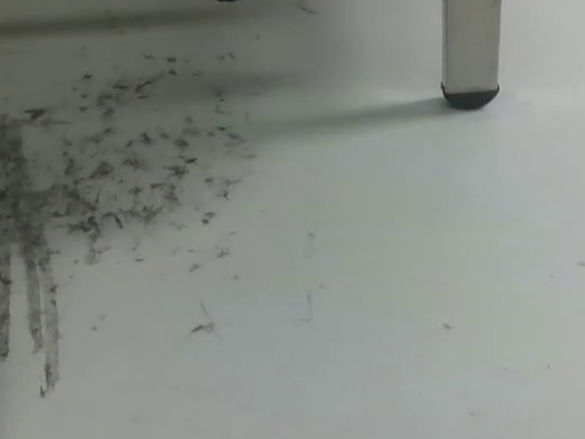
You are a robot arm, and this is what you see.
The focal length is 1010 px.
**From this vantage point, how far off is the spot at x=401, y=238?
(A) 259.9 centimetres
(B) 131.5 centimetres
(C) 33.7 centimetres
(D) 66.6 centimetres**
(C) 33.7 centimetres

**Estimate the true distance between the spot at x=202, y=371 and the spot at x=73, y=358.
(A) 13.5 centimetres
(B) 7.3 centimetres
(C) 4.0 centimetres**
(C) 4.0 centimetres

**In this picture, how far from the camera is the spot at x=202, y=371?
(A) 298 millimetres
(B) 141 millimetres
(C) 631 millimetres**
(A) 298 millimetres

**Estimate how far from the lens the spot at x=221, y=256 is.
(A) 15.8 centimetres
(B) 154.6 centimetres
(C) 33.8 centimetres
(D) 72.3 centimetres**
(C) 33.8 centimetres

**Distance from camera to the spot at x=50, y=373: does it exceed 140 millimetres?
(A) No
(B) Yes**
(B) Yes

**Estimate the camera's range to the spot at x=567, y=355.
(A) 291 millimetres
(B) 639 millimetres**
(A) 291 millimetres

